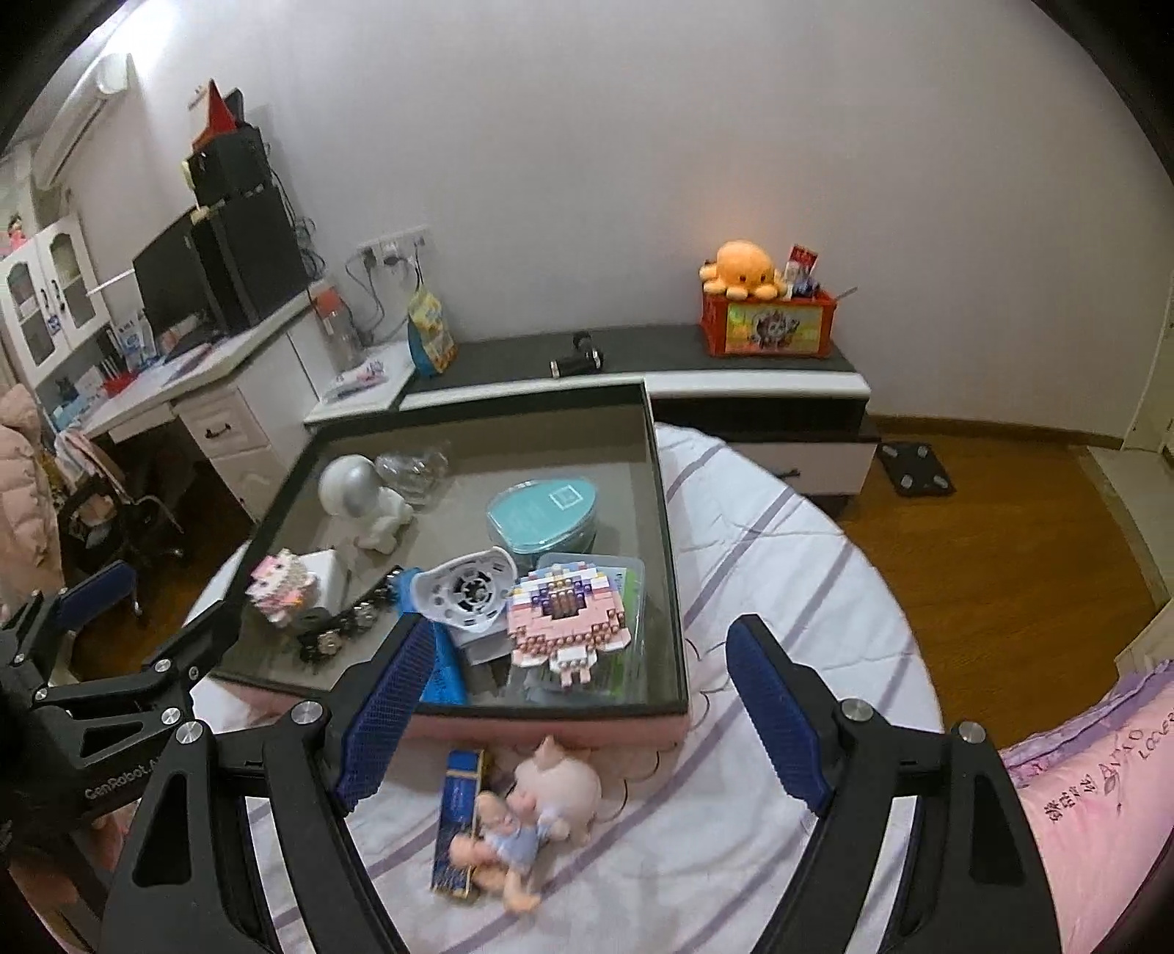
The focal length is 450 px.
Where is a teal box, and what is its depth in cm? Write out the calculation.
Location: (543, 509)
Opposite edges: (492, 538), (597, 501)
Size in the image = √((597 − 492)² + (538 − 501)²) = 111 px
Actual size ≈ 6.5 cm
Depth = focal length × actual size / size in the image = 450 × 6.5 / 111 = 26.4 cm
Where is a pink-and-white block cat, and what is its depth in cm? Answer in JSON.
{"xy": [287, 579], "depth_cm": 23.3}
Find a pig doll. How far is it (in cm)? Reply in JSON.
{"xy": [543, 800], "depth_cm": 15.5}
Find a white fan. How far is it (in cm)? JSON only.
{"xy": [469, 587], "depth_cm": 23.1}
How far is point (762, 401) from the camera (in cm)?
96.1
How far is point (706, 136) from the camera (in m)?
0.812
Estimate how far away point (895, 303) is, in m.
1.035
